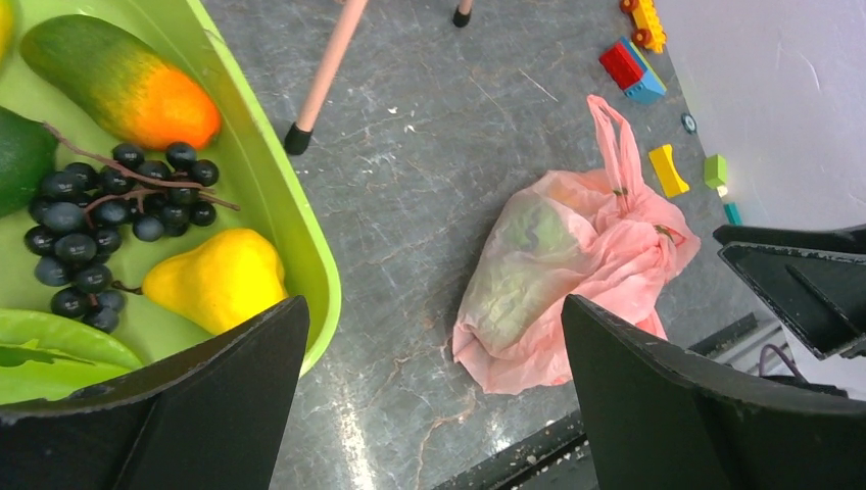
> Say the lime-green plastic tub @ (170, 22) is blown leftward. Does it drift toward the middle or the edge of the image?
the edge
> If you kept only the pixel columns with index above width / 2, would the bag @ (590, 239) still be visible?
yes
